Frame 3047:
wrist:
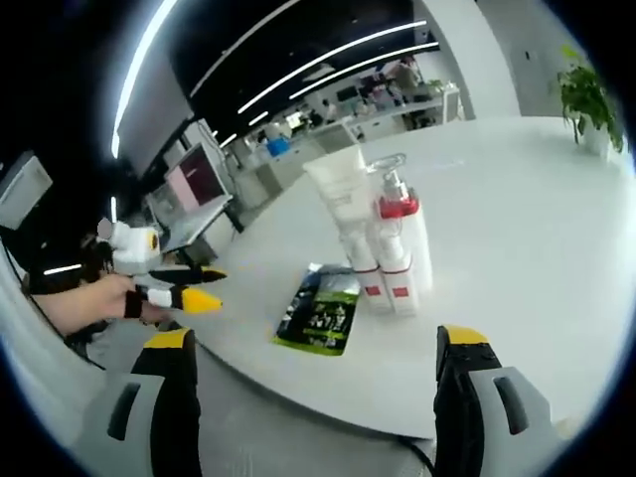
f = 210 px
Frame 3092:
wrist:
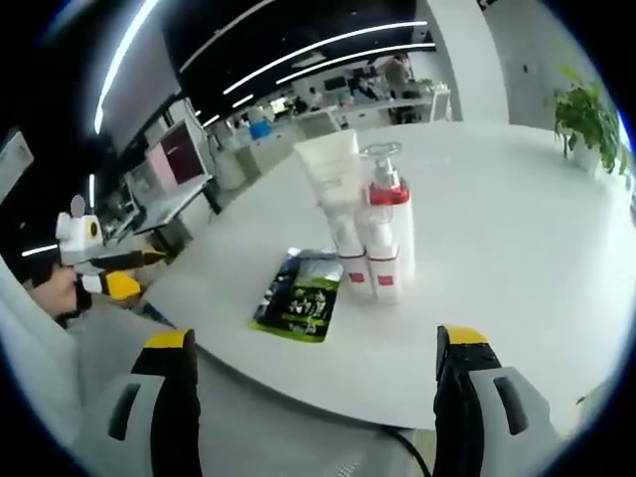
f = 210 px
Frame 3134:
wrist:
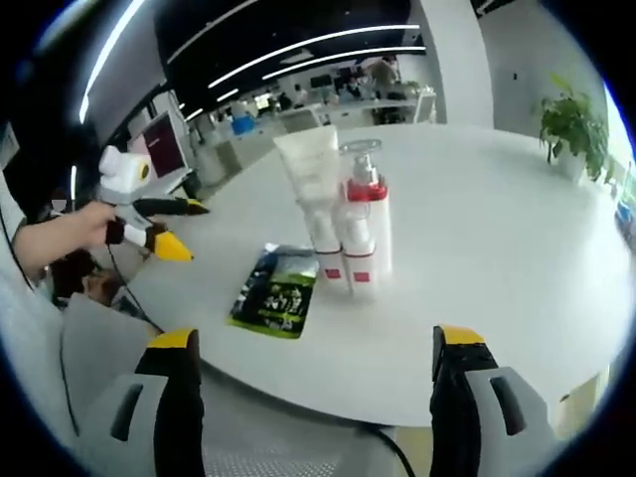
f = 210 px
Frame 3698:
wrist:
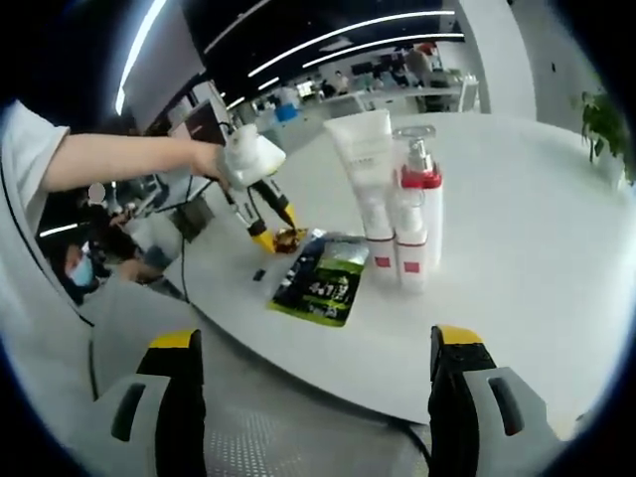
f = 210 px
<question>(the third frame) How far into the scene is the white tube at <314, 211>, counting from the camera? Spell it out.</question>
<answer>Eight inches.</answer>
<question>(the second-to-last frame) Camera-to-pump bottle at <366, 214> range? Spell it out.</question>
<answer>Seven inches.</answer>
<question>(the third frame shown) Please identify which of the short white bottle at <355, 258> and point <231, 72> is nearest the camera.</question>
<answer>The short white bottle at <355, 258>.</answer>
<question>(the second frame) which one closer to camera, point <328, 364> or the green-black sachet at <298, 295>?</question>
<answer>Point <328, 364>.</answer>
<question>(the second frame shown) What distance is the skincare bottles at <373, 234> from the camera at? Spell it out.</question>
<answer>Seven inches.</answer>
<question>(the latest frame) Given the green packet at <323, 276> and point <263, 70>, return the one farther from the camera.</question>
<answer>Point <263, 70>.</answer>
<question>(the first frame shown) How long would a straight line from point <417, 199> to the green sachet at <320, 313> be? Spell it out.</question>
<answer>Eight inches.</answer>
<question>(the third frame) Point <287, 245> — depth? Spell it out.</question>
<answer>Fourteen inches.</answer>
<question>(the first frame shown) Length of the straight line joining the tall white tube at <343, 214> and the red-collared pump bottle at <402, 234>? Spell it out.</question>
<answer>Three inches.</answer>
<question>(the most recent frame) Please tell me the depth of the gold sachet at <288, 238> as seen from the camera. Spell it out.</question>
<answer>Fifteen inches.</answer>
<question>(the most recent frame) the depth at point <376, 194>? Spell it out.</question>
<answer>Seven inches.</answer>
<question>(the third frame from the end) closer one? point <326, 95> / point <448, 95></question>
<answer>Point <448, 95>.</answer>
